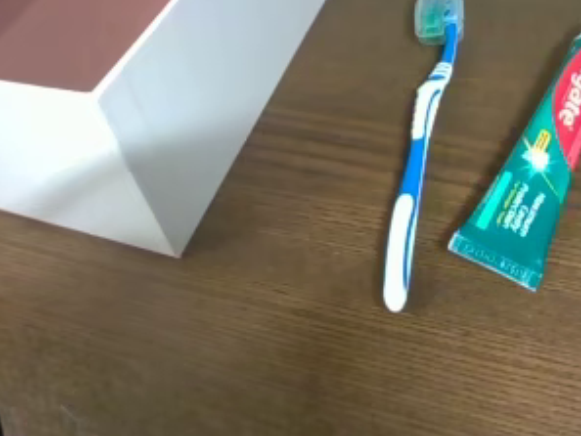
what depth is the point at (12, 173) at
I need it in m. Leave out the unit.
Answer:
0.26
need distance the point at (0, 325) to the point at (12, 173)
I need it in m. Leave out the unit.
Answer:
0.06
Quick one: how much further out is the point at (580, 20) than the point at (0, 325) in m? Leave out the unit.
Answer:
0.05
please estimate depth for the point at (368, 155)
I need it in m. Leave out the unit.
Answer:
0.28
